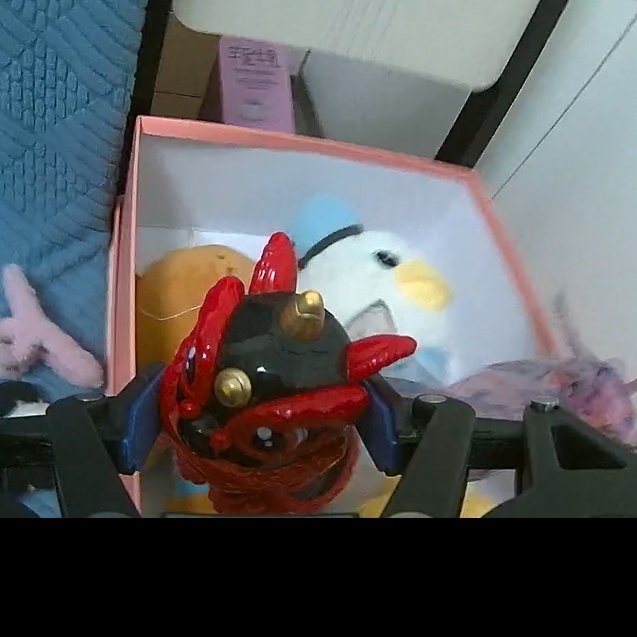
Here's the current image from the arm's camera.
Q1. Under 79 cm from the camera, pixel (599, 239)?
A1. yes

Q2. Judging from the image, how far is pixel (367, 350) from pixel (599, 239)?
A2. about 44.9 cm

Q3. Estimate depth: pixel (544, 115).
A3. about 55.4 cm

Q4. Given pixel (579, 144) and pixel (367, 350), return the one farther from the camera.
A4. pixel (579, 144)

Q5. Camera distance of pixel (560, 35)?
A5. about 52.2 cm

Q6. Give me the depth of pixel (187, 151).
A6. about 36.6 cm

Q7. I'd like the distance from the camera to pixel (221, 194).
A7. about 40.7 cm

